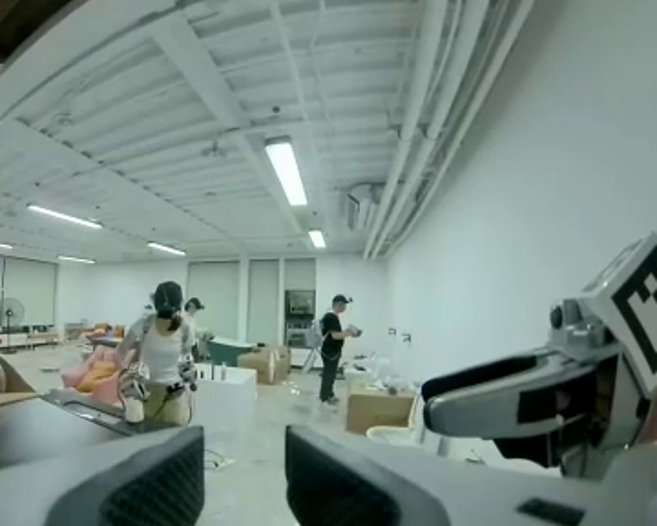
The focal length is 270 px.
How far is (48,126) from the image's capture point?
1402 millimetres

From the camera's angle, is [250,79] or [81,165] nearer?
[250,79]

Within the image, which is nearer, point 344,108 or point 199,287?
point 344,108

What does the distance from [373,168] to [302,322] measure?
2909 millimetres

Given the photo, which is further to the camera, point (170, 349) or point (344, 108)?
point (344, 108)

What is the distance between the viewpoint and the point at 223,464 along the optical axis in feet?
6.23

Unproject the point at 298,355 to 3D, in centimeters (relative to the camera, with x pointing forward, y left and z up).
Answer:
(512.1, 52.4, -176.5)

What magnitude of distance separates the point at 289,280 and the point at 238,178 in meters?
2.40

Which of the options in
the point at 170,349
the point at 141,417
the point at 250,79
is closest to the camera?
the point at 141,417

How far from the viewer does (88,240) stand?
12.575 feet

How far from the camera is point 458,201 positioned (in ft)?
7.44

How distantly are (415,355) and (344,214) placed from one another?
2.17m

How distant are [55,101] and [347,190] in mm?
3024

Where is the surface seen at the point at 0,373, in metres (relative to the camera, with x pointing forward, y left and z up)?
(0.470, 1.111, -0.374)

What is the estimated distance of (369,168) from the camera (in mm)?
2893

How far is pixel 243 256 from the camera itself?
4852mm

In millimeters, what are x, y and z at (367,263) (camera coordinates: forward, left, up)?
(5119, -705, -12)

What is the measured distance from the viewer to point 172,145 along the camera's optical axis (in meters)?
2.05

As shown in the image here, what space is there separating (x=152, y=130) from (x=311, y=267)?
352.7 centimetres

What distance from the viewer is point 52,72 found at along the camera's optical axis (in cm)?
82.8

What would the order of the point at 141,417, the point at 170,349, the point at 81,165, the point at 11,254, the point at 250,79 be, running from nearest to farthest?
the point at 141,417 → the point at 170,349 → the point at 250,79 → the point at 81,165 → the point at 11,254

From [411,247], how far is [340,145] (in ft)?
6.53

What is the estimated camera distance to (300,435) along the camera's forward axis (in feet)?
0.29
